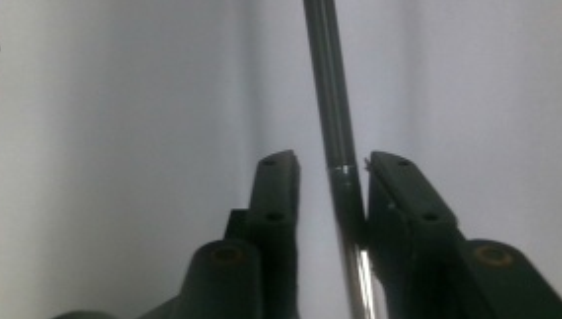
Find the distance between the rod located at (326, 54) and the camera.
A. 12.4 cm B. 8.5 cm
B.
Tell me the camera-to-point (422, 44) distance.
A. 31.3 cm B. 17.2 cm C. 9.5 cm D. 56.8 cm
B.
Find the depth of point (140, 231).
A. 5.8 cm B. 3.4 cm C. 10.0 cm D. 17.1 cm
D.
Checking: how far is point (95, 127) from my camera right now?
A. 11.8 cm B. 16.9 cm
B.
